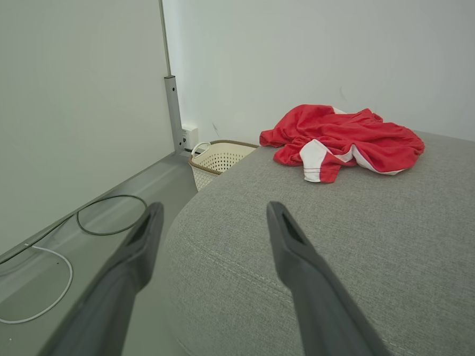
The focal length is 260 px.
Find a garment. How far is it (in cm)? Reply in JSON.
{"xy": [331, 140], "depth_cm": 37.0}
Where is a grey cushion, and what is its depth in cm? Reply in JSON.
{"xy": [431, 236], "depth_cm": 24.9}
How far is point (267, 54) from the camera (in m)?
0.759
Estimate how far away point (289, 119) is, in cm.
46.2
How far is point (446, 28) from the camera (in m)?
0.505
